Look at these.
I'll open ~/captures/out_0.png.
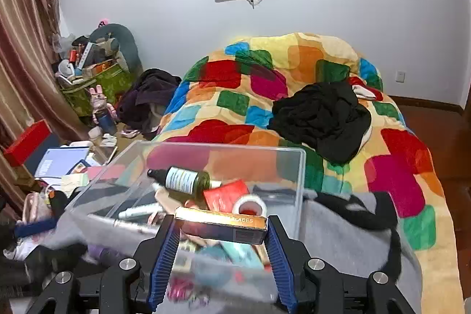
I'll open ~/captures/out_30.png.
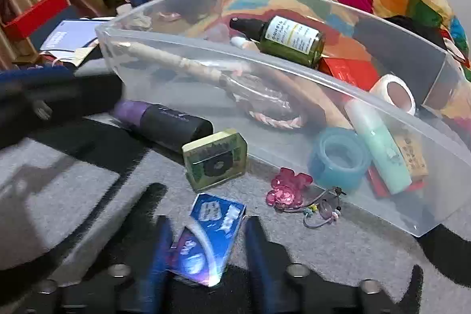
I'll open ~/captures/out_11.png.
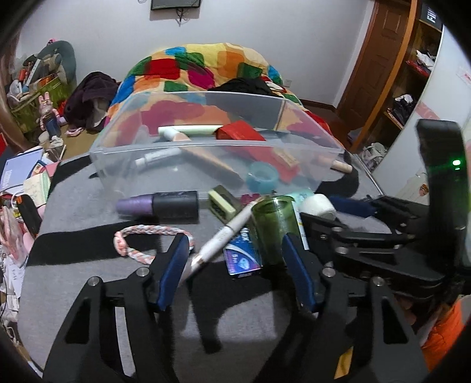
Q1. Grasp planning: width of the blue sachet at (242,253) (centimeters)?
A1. 2.7 cm.

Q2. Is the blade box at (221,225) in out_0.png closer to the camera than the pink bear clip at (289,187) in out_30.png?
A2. Yes.

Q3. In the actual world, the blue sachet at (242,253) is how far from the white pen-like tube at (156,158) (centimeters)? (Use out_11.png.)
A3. 10.8 cm.

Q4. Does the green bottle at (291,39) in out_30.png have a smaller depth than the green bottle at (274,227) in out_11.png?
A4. No.

